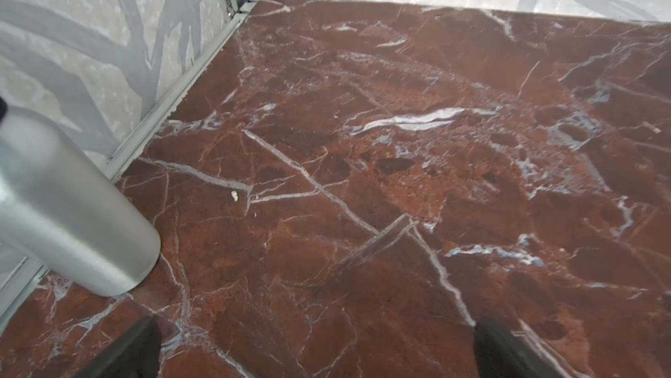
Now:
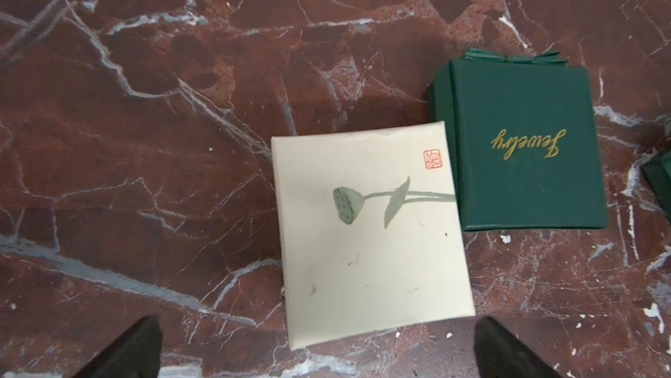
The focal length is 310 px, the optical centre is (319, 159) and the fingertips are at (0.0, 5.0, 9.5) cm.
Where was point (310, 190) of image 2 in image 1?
out of view
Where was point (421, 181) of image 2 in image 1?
out of view
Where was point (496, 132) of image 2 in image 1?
out of view
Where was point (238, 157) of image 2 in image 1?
out of view
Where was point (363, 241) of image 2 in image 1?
out of view
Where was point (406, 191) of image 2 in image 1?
out of view
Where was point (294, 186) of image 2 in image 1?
out of view
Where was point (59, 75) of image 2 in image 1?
[402, 285]
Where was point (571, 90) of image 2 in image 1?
out of view
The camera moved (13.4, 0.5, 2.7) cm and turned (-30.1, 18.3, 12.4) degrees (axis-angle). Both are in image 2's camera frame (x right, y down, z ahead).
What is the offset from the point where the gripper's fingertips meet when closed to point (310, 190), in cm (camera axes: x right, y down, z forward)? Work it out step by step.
Match in image 1: out of view, so can't triangulate
Depth by eye ≈ 14.1 cm
Right of the camera = (x - centre x) × depth / focal length = (310 - 319) × 14.1 / 310 = -0.4 cm
Down from the camera = (y - centre y) × depth / focal length = (190 - 159) × 14.1 / 310 = 1.4 cm
Offset = (right, down, depth) - fingertips = (-0.4, 1.4, 14.1) - (0.0, 5.0, 9.5) = (-0.4, -3.6, 4.6) cm
If I closed now, would that point be between the fingertips? no
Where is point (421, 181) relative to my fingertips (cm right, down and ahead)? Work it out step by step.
Match in image 1: out of view, so can't triangulate
Depth by eye ≈ 15.0 cm
Right of the camera = (x - centre x) × depth / focal length = (421 - 319) × 15.0 / 310 = 4.9 cm
Down from the camera = (y - centre y) × depth / focal length = (181 - 159) × 15.0 / 310 = 1.1 cm
Offset = (right, down, depth) - fingertips = (4.9, 1.1, 15.0) - (0.0, 5.0, 9.5) = (4.9, -3.9, 5.5) cm
If I closed now, would that point be between the fingertips? no
